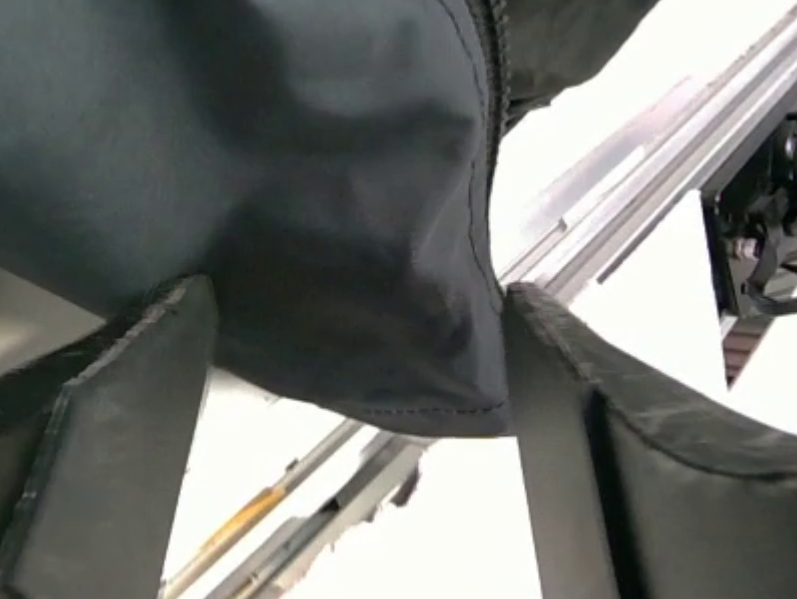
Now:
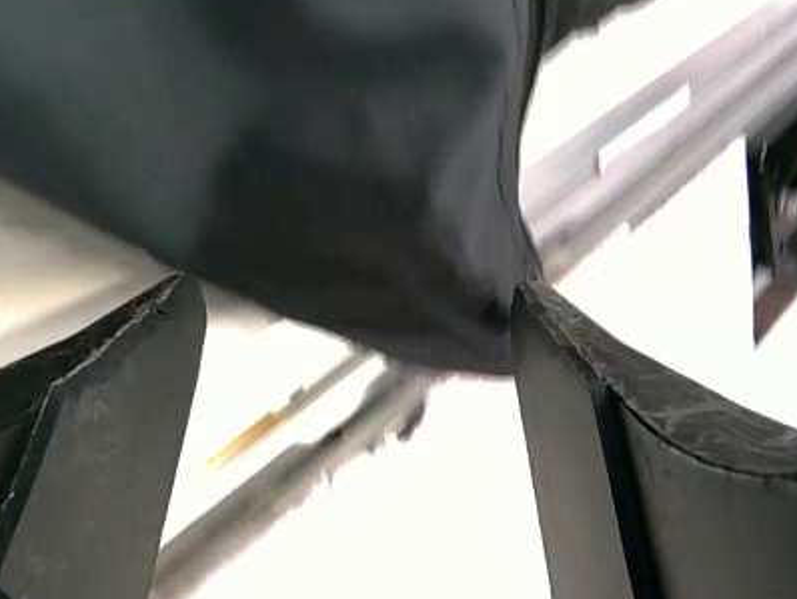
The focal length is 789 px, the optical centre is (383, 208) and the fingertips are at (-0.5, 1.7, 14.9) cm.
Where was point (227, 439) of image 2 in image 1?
[227, 517]
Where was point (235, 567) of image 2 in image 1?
out of view
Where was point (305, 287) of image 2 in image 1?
[297, 357]
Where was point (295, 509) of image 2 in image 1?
[299, 581]
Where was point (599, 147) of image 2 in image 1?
[565, 210]
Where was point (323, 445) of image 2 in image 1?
[323, 520]
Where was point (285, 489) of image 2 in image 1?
[287, 565]
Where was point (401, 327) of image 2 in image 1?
[390, 392]
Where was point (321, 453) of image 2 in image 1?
[321, 528]
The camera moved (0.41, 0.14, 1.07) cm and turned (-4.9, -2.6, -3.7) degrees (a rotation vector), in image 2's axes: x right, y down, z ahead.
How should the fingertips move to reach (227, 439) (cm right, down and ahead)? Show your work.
Same point in image 1: (227, 517)
Lens distortion: small
Without the rotation = (227, 517) rotated by (4.9, 2.6, 3.7) degrees = (251, 430)
Shift in x = 251 − 227 = 24 px
Pixels from centre = 251 − 383 = -132 px
Depth = (focal length × move right − pixels from centre × move ahead) / shift = (789 × 0.41 − (-132) × 1.07) / 24 = (323.49 − (-141.24)) / 24 = 464.73 / 24 = 19.4 cm
Right of the camera = (x − centre x) × depth / focal length = (227 − 383) × 19.4 / 789 = -3.8 cm
Down from the camera = (y − centre y) × depth / focal length = (439 − 208) × 19.4 / 789 = 5.7 cm
From the fingertips = (right, down, depth) − fingertips = (-3.8, 5.7, 19.4) − (-0.5, 1.7, 14.9) = (-3.3, 4.0, 4.5) cm
Between the fingers? no
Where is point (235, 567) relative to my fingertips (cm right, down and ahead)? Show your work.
Same point in image 1: out of view, so can't triangulate
Depth by eye ≈ 18.8 cm
Right of the camera = (x − centre x) × depth / focal length = (235 − 383) × 18.8 / 789 = -3.5 cm
Down from the camera = (y − centre y) × depth / focal length = (567 − 208) × 18.8 / 789 = 8.6 cm
From the fingertips = (right, down, depth) − fingertips = (-3.5, 8.6, 18.8) − (-0.5, 1.7, 14.9) = (-3.0, 6.9, 3.9) cm
Between the fingers? no
